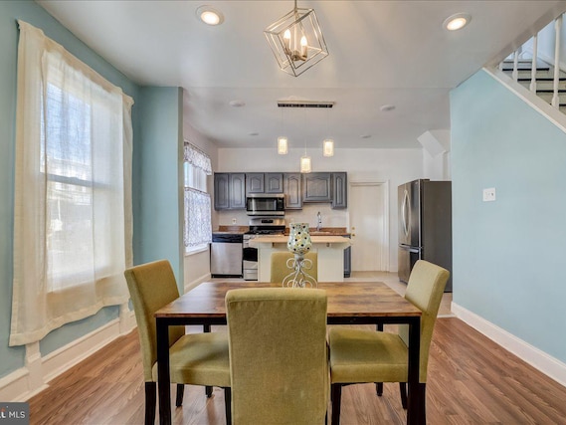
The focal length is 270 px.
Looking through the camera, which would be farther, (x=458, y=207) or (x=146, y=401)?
(x=458, y=207)

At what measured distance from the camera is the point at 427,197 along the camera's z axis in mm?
4266

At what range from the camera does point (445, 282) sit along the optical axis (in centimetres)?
134

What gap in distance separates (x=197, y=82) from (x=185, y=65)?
0.32m

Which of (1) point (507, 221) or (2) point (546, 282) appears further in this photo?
(1) point (507, 221)

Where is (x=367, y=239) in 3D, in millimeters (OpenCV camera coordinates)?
(1797, 572, 5786)

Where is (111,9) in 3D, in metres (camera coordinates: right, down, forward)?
(-1.18, -1.40, 1.84)

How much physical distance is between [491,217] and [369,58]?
6.25 feet

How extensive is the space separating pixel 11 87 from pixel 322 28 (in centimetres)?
211

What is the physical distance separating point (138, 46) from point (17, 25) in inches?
30.1

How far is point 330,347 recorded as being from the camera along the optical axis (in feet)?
4.93

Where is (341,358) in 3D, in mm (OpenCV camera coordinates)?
(297, 743, 1377)

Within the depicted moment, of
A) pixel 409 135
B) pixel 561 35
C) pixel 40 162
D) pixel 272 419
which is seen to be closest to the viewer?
pixel 272 419

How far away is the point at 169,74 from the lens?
2.70 meters

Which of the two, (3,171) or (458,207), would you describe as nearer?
(3,171)

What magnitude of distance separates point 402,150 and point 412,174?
0.54 meters

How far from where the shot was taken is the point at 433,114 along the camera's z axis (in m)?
3.90

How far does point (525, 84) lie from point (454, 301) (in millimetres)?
2487

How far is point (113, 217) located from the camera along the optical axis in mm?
2483

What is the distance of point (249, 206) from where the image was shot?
5411 millimetres

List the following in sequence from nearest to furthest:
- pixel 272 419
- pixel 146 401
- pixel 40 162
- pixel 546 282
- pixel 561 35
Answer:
pixel 272 419 → pixel 146 401 → pixel 40 162 → pixel 546 282 → pixel 561 35

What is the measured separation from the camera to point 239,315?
1021 millimetres

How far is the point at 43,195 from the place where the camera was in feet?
5.80
